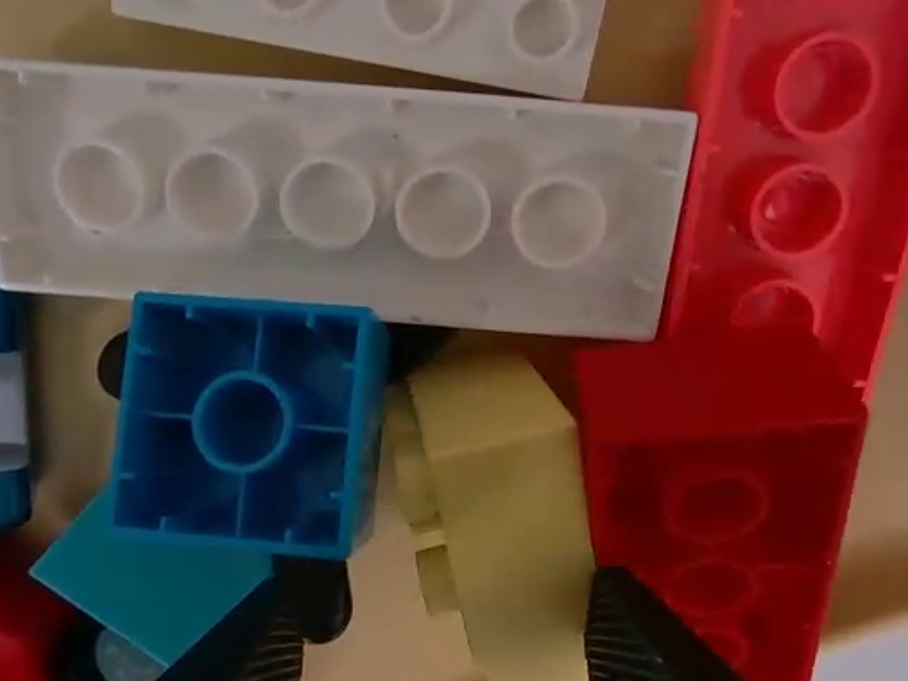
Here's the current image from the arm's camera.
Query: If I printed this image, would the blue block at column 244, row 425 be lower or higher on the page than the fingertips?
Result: higher
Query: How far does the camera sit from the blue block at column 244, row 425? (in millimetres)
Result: approx. 92 mm
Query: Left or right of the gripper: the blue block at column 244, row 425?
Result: left
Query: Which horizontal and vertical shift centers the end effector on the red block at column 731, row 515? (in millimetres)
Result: right by 36 mm, up by 16 mm
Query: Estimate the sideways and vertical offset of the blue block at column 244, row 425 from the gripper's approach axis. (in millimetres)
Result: left by 26 mm, up by 24 mm
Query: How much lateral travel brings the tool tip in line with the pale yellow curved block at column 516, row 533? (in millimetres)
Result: right by 9 mm
